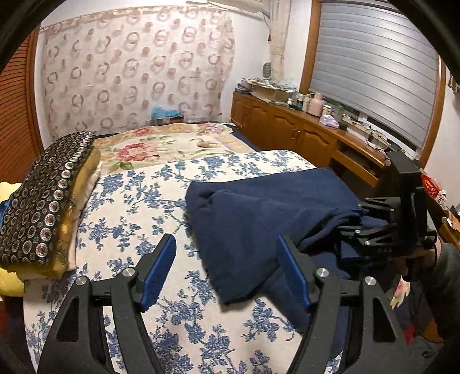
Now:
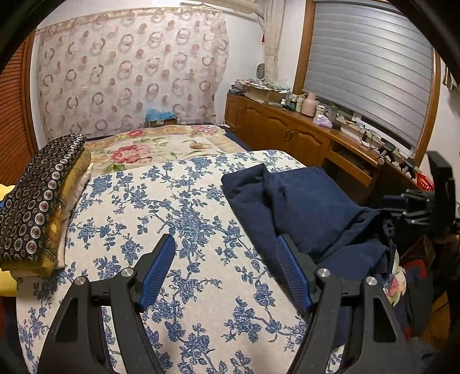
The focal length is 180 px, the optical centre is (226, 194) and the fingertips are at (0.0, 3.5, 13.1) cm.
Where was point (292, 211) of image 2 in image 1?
[304, 212]
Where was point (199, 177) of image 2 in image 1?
[212, 177]
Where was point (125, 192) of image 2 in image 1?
[138, 191]
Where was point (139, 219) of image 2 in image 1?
[154, 220]
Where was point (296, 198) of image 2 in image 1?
[307, 198]
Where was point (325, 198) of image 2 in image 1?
[334, 199]
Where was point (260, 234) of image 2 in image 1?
[271, 235]
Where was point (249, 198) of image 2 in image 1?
[263, 199]
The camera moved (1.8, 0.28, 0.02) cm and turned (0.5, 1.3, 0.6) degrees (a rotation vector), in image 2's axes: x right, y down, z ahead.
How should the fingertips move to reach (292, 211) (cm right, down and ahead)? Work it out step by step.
In image 1: (304, 212)
Lens distortion: too large to triangulate
Estimated depth ≈ 25.1 cm
Right of the camera ≈ 9.8 cm
Down from the camera ≈ 2.5 cm
From the fingertips = (right, down, depth) - fingertips = (9.8, 2.5, 25.1) - (0.0, 3.5, 13.1) = (9.8, -1.0, 12.0) cm
Between the fingers? no
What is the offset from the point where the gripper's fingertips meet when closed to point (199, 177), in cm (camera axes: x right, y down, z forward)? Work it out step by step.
In image 1: (212, 177)
Lens distortion: small
With the camera's turn undone = (212, 177) rotated by (-0.5, -1.3, -0.6) degrees = (208, 179)
Shift in x = 208 - 199 = 9 px, too small to triangulate
Estimated depth ≈ 34.5 cm
Right of the camera = (x - centre x) × depth / focal length = (199 - 226) × 34.5 / 180 = -5.2 cm
Down from the camera = (y - centre y) × depth / focal length = (177 - 194) × 34.5 / 180 = -3.3 cm
From the fingertips = (right, down, depth) - fingertips = (-5.2, -3.3, 34.5) - (0.0, 3.5, 13.1) = (-5.2, -6.8, 21.4) cm
Between the fingers? no
